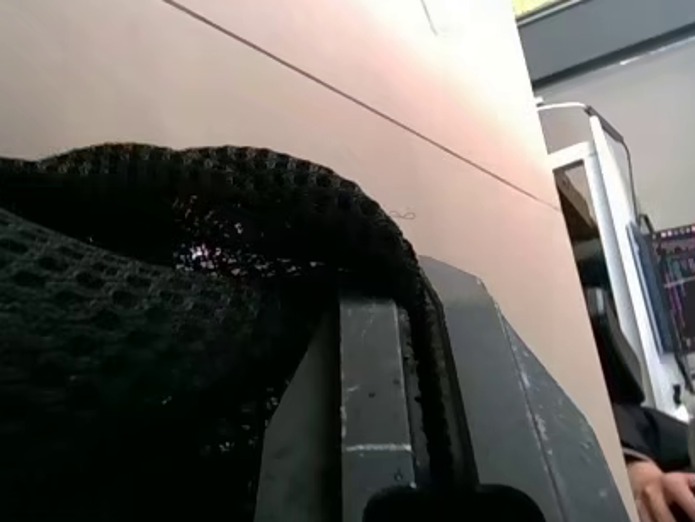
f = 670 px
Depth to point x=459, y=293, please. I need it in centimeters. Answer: Around 7.9 centimeters
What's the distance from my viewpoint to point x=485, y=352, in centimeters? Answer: Around 7.1 centimeters
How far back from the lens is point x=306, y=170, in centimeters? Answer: Around 9.1 centimeters
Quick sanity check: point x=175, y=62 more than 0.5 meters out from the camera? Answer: No
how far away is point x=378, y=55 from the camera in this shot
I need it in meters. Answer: Around 0.372 meters
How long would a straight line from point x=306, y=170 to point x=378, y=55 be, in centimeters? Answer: Around 30.0 centimeters
